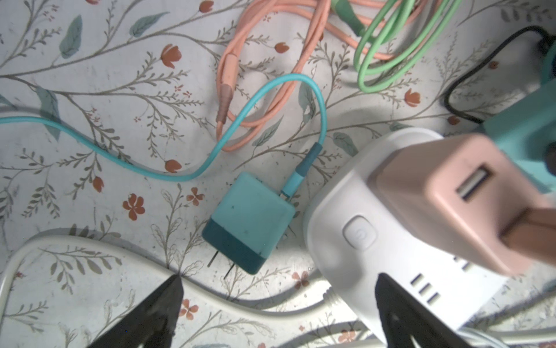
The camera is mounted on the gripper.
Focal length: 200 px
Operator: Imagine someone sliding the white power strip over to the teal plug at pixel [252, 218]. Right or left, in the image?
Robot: left
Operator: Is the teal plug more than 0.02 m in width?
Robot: yes
